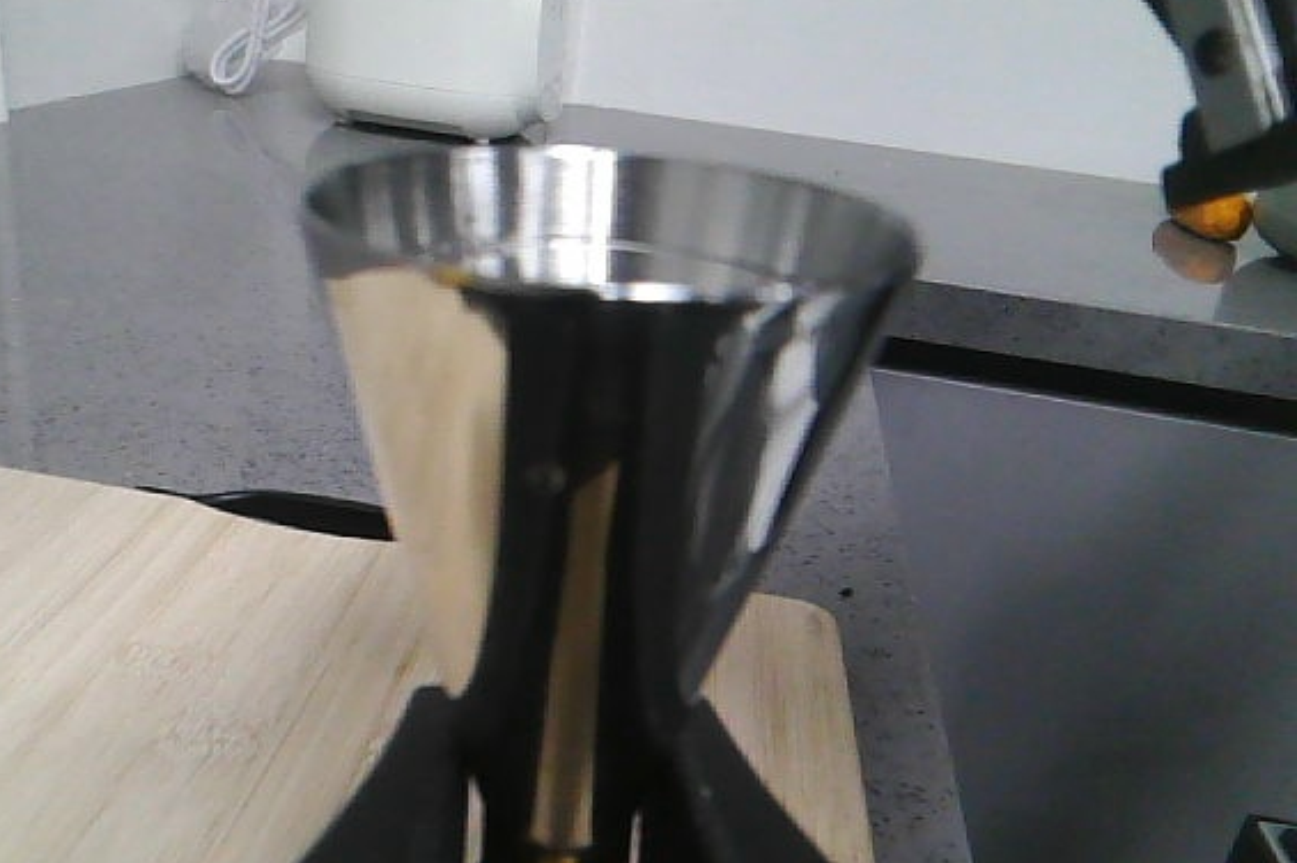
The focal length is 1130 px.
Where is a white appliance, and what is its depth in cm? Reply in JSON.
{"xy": [444, 33], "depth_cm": 89.2}
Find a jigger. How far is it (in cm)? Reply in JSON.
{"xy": [609, 359], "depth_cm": 6.8}
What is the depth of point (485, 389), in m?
0.071
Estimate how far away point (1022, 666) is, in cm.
78.4
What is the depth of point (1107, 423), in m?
0.707
